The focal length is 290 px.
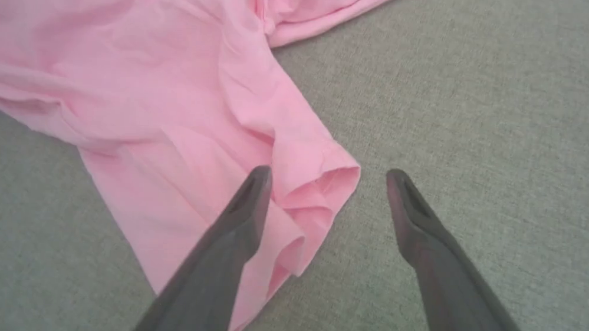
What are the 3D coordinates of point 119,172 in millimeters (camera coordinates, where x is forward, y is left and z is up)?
(164, 94, -3)

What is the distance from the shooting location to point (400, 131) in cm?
15.3

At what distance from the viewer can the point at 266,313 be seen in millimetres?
126

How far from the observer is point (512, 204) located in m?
0.128

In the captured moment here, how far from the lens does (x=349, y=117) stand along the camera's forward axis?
0.528 feet

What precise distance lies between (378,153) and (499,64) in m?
0.100

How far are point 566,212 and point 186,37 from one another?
221 millimetres

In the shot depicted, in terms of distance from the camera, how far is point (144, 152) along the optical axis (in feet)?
0.517

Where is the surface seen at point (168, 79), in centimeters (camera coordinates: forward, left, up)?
(17.6, 7.5, 5.1)

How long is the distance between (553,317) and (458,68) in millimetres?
134

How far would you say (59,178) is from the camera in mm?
174

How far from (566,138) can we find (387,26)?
4.92 inches

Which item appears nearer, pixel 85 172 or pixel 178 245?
pixel 178 245

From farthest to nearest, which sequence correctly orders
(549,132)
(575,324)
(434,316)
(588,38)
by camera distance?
(588,38)
(549,132)
(575,324)
(434,316)

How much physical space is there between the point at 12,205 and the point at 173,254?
11.3 cm

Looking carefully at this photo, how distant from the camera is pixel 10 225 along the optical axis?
167 millimetres

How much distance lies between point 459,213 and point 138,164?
161 millimetres

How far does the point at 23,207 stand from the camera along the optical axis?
0.560 feet

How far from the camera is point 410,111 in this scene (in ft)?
0.514

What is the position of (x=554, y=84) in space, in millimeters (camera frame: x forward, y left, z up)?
(153, -152, 47)

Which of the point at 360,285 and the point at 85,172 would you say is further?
the point at 85,172

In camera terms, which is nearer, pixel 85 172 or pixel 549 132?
pixel 549 132

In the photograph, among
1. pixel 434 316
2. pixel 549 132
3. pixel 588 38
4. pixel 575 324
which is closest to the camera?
pixel 434 316
